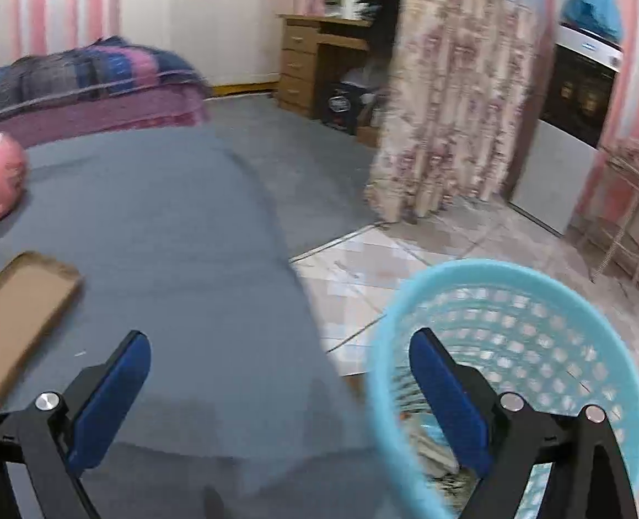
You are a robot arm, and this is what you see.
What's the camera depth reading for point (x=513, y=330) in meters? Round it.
Somewhere near 0.30 meters.

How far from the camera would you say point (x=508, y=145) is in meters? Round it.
About 1.34 meters.

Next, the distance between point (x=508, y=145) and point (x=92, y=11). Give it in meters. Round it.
~3.25 meters

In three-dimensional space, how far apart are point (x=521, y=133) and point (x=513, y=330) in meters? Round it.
I get 1.70 meters.

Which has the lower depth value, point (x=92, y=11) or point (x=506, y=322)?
That would be point (x=506, y=322).

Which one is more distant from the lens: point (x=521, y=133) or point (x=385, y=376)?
It's point (x=521, y=133).

